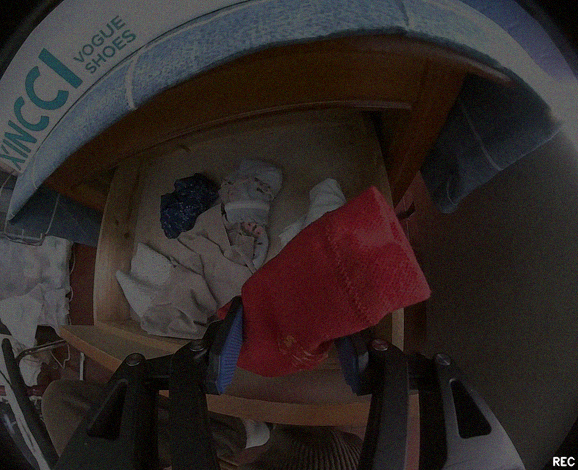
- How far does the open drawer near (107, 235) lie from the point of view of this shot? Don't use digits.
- twenty-five centimetres
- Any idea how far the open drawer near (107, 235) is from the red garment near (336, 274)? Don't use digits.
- thirty-four centimetres
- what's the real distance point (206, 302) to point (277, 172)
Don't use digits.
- eighteen centimetres
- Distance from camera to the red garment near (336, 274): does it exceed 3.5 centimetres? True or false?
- true
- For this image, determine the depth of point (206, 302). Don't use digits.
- twenty-three centimetres
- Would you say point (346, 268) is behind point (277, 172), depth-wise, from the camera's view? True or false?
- false
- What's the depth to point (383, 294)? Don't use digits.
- six centimetres
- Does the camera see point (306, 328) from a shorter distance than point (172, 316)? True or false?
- true
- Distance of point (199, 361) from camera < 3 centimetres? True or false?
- false
